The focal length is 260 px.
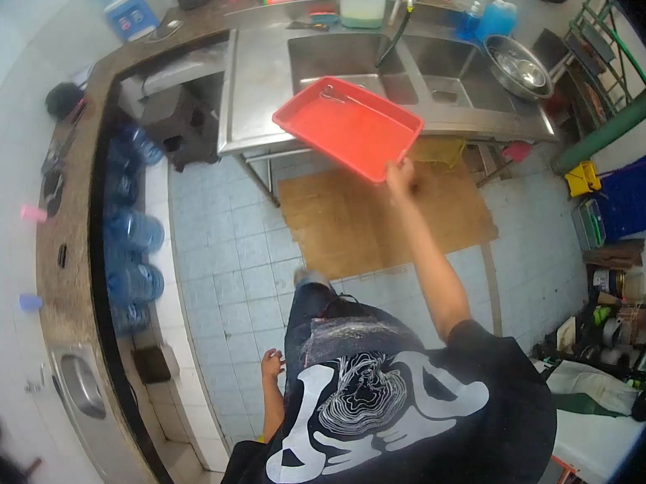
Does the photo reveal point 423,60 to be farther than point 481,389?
Yes

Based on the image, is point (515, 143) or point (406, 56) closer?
point (406, 56)

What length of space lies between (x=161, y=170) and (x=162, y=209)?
1.050 feet

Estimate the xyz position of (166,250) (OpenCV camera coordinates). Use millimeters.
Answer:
(-1081, 62, 1536)

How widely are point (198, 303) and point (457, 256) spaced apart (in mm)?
1836

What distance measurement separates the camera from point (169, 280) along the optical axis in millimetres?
1466

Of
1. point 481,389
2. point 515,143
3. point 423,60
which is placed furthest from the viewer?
point 423,60

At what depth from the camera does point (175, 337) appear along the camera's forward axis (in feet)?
4.70

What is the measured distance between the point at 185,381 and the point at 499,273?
7.694ft

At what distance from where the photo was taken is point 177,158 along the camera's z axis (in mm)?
1631

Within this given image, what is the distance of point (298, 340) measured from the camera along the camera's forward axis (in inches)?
23.03

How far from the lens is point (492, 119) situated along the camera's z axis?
2.480ft

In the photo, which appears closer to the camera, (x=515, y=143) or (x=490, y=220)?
(x=515, y=143)

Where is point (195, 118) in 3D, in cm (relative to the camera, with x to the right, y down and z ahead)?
(-89.0, -87.7, 148.7)

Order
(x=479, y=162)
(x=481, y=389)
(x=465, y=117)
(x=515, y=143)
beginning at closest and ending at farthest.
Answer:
(x=481, y=389) → (x=465, y=117) → (x=515, y=143) → (x=479, y=162)

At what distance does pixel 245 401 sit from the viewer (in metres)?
1.43

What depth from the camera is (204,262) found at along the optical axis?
1580mm

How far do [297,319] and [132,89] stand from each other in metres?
1.81

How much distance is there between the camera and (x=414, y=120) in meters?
0.62

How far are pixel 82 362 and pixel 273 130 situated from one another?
135.4 cm

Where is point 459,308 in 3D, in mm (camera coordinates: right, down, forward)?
(245, 118, 399)

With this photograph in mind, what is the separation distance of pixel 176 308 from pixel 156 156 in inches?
46.05

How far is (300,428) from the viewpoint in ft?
0.83
